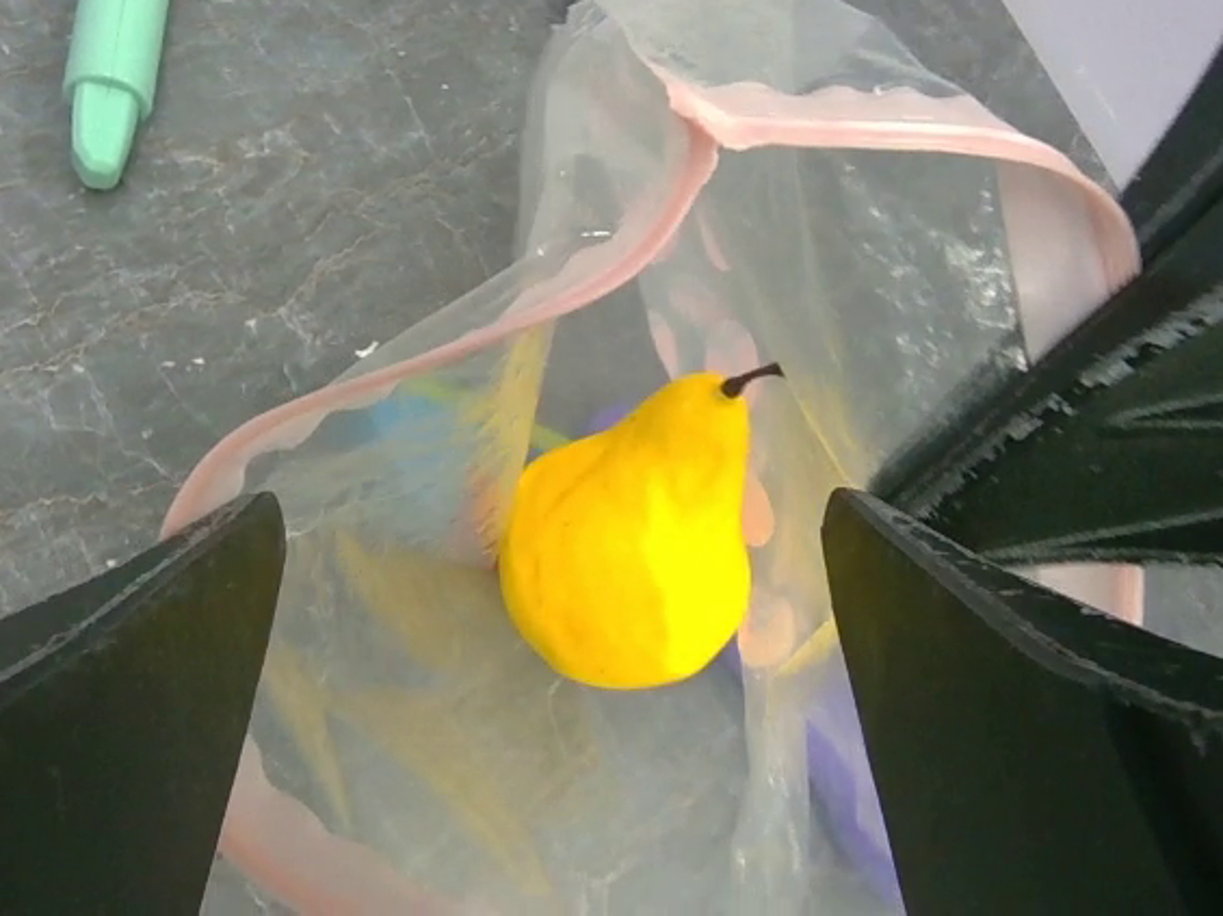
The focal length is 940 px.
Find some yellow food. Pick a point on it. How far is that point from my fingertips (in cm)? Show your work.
Where the fingertips would meet: at (554, 516), depth ≈ 14.9 cm
Yellow food: at (624, 557), depth ≈ 24.5 cm
Ahead = object depth − fingertip depth = 24.5 − 14.9 = 9.6 cm
Right of the fingertips ≈ 1.7 cm
Down from the fingertips ≈ 2.3 cm
Total distance = √(ahead² + right² + down²) = √(9.6² + 1.7² + 2.3²) = 10.0 cm
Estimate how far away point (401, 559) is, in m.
0.351
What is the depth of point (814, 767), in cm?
36.5
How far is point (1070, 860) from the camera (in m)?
0.078
